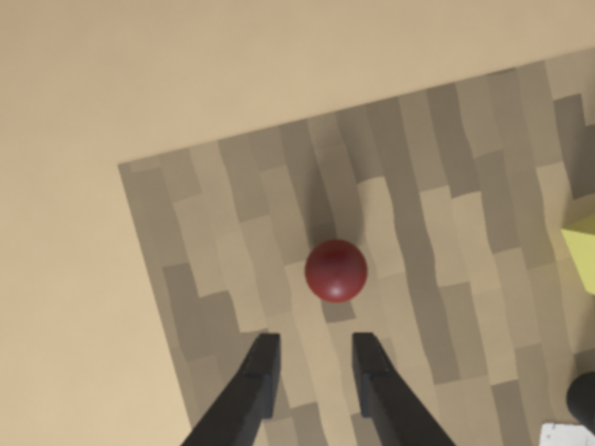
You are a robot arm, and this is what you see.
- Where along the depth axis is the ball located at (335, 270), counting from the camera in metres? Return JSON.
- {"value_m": 0.250}
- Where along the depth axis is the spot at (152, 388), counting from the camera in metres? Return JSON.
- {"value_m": 0.302}
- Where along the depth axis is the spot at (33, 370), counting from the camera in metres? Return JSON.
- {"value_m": 0.304}
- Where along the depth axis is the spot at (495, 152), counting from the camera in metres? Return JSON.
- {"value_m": 0.278}
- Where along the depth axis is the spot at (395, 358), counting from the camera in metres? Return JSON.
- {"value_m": 0.294}
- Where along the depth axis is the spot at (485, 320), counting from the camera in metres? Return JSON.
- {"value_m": 0.289}
